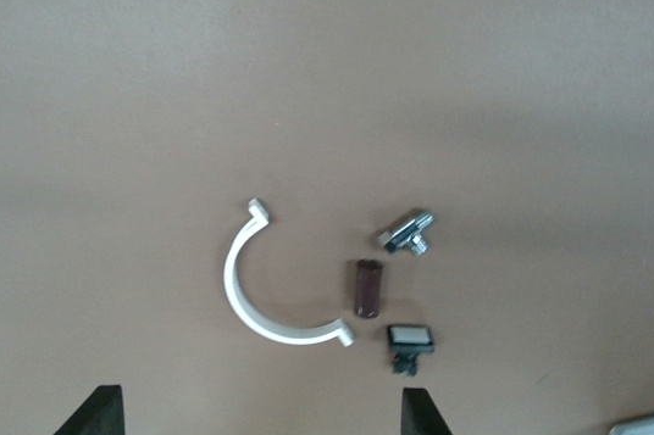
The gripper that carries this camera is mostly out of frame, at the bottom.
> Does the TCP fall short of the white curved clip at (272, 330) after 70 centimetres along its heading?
No.
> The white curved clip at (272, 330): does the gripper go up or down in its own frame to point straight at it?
Down.
